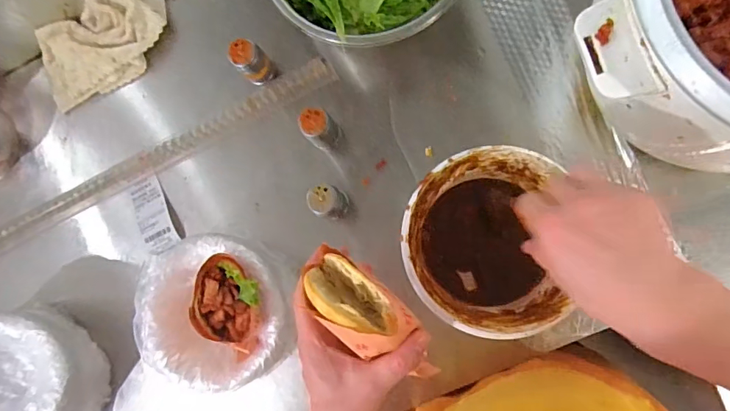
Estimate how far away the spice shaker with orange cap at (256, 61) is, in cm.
62.4
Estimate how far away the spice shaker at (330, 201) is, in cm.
59.1
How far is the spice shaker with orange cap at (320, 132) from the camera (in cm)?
59.8
